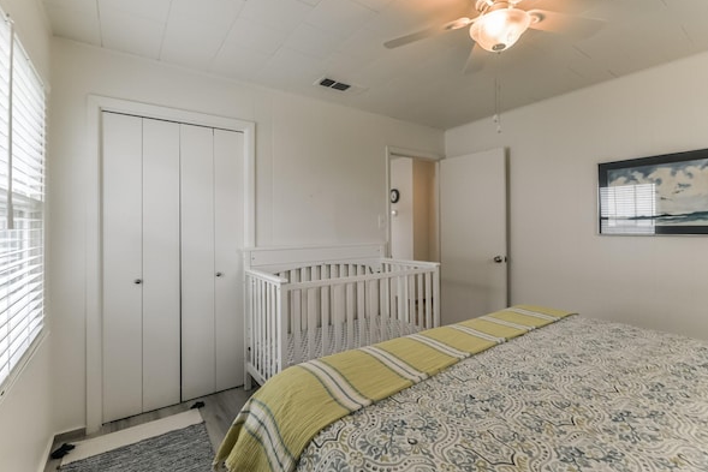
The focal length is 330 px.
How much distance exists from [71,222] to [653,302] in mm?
3915

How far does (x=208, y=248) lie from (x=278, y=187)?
0.72m

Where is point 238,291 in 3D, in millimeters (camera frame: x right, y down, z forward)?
(-890, 425, 2611)

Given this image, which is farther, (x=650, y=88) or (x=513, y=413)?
(x=650, y=88)

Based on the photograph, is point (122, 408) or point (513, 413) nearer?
point (513, 413)

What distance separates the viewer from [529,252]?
3.13m

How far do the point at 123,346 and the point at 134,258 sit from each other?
57cm

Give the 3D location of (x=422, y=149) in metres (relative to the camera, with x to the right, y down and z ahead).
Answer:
(0.77, -0.97, 3.71)

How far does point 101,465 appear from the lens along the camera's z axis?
1.79 m

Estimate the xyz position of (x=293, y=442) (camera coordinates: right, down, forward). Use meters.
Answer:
(-0.17, 0.59, 0.98)

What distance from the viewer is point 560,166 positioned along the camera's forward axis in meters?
2.89

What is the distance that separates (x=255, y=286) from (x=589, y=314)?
2.68m

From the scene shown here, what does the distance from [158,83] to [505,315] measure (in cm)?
271

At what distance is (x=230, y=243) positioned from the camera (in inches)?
102

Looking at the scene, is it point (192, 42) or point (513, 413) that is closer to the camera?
point (513, 413)

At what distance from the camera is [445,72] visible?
241 centimetres

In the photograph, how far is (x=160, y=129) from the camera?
2297 mm

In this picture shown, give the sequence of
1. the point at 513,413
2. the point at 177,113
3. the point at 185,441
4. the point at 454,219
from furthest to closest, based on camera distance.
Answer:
the point at 454,219
the point at 177,113
the point at 185,441
the point at 513,413

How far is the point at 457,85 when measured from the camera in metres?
2.64

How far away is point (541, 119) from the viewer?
2998mm

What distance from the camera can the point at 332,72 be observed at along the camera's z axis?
2413 millimetres

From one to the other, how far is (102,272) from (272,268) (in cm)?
108

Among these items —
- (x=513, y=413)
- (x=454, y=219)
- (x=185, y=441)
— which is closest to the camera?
(x=513, y=413)
